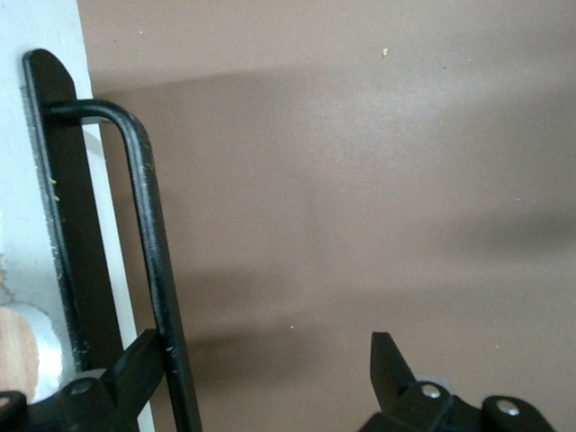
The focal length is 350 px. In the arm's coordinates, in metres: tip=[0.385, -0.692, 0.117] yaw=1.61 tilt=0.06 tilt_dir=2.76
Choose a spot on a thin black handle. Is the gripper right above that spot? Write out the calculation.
Thin black handle: pixel (85, 112)
Going straight down, the gripper lands at: (274, 289)
Error right in the image ≈ -0.077 m
Error up in the image ≈ 0.111 m
Image right, in the arm's axes = (cos(yaw), sin(yaw)) = (cos(1.61), sin(1.61)) = (-0.039, 0.999)
Image up, in the arm's axes = (-sin(yaw), cos(yaw)) = (-0.999, -0.039)
Move = error right × image right + error up × image up = -0.077 × (-0.039, 0.999) + 0.111 × (-0.999, -0.039) = (-0.108, -0.081) m
Goal = tip + move = (0.385, -0.692) + (-0.108, -0.081) = (0.277, -0.773) m
Distance to move = √((-0.108)² + (-0.081)²) = 0.135 m
Lined up (within 0.02 m)? 0.135 ≥ 0.02, so no
